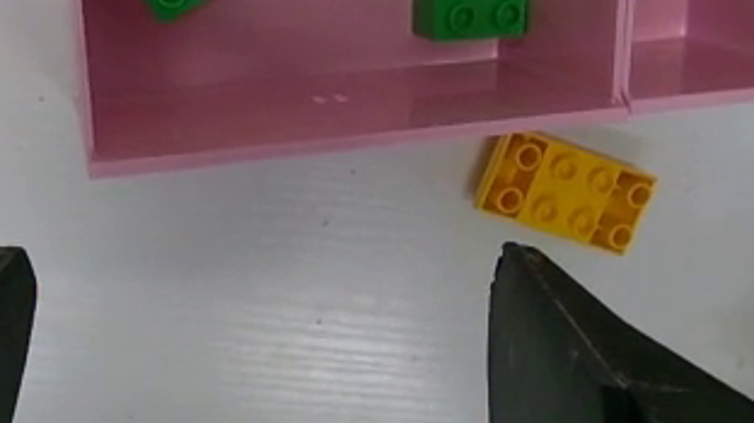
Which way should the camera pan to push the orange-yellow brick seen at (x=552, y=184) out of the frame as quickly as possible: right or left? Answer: Left.
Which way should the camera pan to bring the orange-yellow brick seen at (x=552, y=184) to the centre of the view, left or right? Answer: Right.
